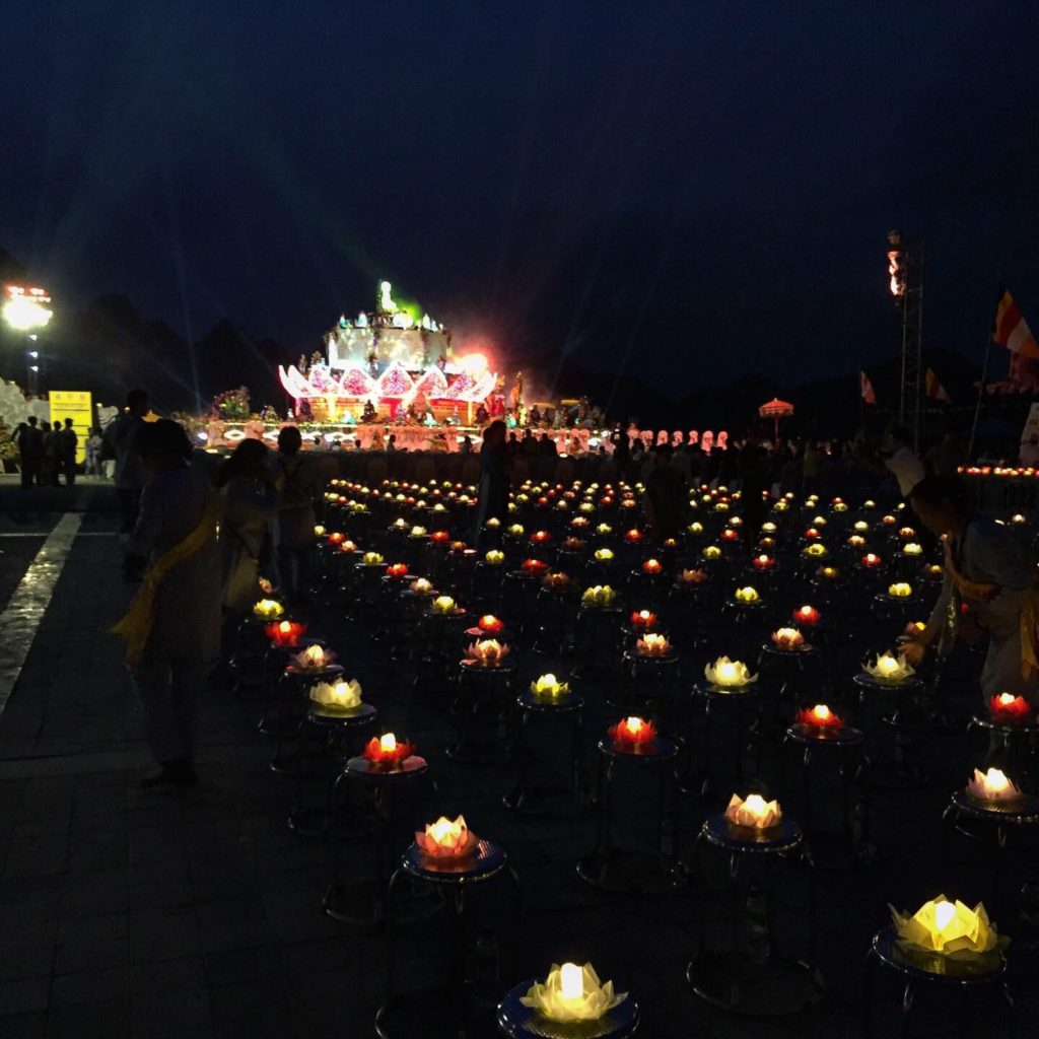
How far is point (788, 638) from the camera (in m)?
6.453
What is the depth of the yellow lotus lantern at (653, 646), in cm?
624.6
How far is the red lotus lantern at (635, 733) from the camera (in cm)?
455.5
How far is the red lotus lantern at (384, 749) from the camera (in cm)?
422.3
